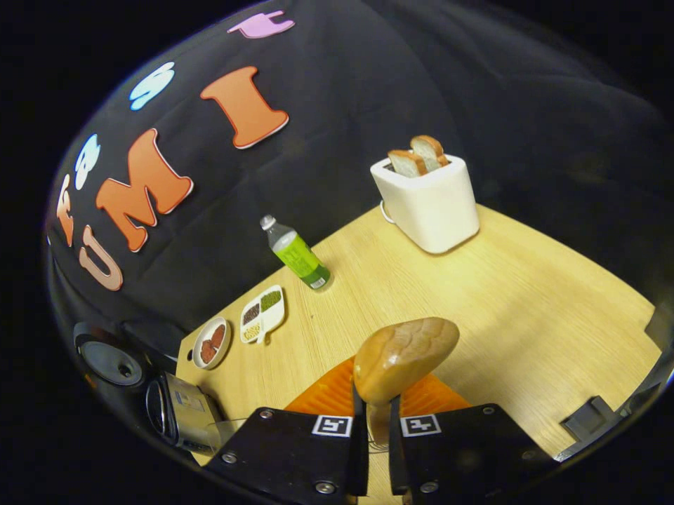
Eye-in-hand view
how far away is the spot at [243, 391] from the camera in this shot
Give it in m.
around 0.368 m
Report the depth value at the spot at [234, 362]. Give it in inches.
around 17.8 in
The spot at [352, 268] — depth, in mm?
around 484 mm
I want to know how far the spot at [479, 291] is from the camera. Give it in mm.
around 275 mm
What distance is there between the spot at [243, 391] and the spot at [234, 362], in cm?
around 10.2 cm
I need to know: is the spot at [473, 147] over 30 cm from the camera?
yes
